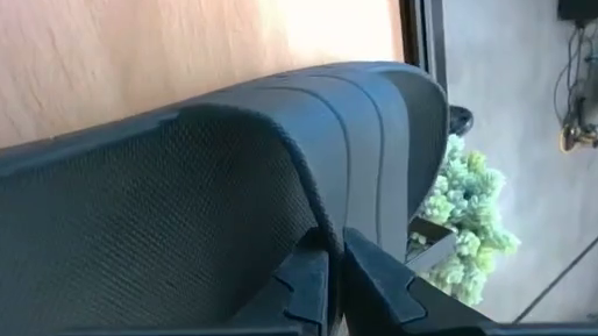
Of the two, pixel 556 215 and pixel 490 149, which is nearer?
pixel 490 149

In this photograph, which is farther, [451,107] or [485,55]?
[485,55]

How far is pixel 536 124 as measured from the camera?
7.772ft

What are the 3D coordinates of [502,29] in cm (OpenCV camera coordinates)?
(104.9, -71.5, 195.4)

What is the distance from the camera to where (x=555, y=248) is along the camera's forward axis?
2.988 metres

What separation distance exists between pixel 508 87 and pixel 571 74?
0.735 metres

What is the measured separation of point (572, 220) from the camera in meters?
3.059

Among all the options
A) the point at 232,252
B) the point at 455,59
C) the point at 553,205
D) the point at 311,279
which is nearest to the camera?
the point at 311,279

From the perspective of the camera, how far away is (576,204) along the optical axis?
301.0cm

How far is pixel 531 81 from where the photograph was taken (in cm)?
222.0

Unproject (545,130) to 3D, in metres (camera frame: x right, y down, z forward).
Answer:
(1.604, -0.242, 2.440)

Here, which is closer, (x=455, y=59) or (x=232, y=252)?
(x=232, y=252)

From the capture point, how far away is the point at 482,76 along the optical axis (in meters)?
1.949

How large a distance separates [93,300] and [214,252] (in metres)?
0.042

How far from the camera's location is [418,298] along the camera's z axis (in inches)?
2.61

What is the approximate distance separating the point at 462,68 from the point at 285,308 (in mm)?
2026

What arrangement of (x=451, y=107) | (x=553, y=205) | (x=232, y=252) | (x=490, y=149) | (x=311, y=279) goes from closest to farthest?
(x=311, y=279) < (x=232, y=252) < (x=451, y=107) < (x=490, y=149) < (x=553, y=205)

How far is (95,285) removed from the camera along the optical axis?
0.413 feet

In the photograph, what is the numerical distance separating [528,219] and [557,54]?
1.102 m

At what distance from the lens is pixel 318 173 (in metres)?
0.093

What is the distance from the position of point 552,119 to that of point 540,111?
191 mm

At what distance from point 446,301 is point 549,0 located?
8.792ft

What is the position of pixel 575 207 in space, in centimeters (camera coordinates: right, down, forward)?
(224.1, 32.1, 300.7)
